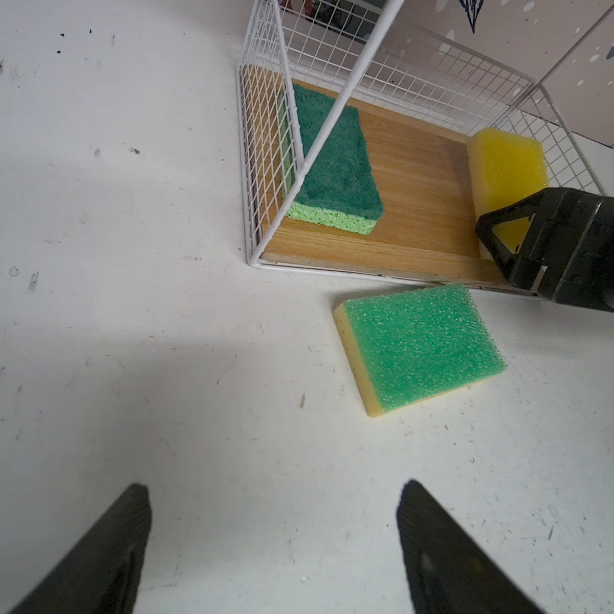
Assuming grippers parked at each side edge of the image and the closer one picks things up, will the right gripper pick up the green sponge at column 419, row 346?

Yes.

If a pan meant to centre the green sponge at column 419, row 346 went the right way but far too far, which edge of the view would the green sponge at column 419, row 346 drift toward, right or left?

Left.

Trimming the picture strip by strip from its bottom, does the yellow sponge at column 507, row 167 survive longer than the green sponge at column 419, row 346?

Yes.

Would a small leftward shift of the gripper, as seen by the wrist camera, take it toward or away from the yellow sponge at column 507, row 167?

Away from.

